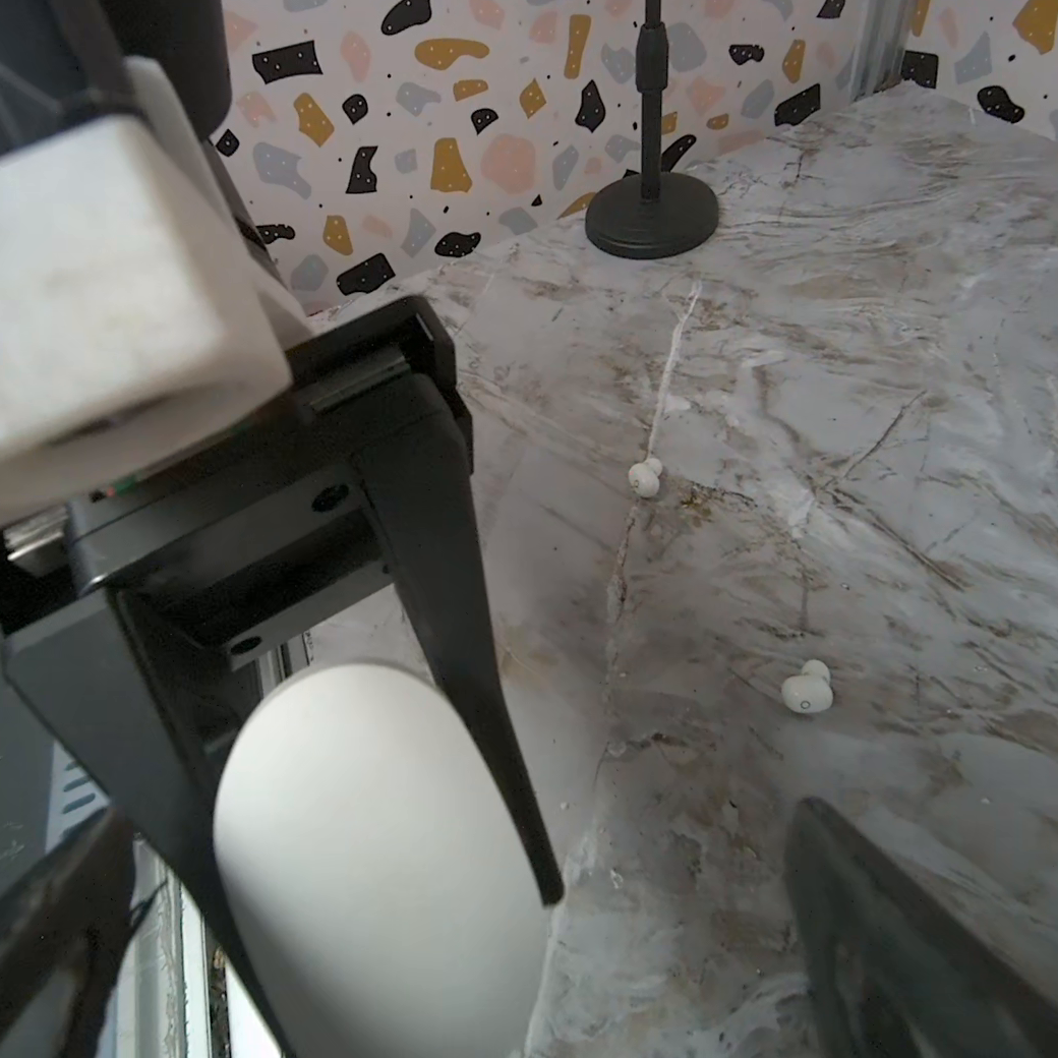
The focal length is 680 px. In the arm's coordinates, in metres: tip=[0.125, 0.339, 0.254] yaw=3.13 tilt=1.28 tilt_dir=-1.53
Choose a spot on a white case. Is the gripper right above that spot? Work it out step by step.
White case: at (365, 827)
Where the gripper would land: (468, 849)
Gap right in the picture ≈ -0.014 m
Gap up in the picture ≈ 0.002 m
Picture right, in the arm's axes = (cos(yaw), sin(yaw)) = (cos(3.13), sin(3.13)) = (-1.000, 0.012)
Picture up, in the arm's axes = (-sin(yaw), cos(yaw)) = (-0.012, -1.000)
Move = gap right × picture right + gap up × picture up = -0.014 × (-1.000, 0.012) + 0.002 × (-0.012, -1.000) = (0.014, -0.002) m
New position = tip + move = (0.125, 0.339) + (0.014, -0.002) = (0.139, 0.337) m
Length of the move = √(0.014² + (-0.002)²) = 0.014 m
Lined up (within 0.02 m)? 0.014 < 0.02, so yes
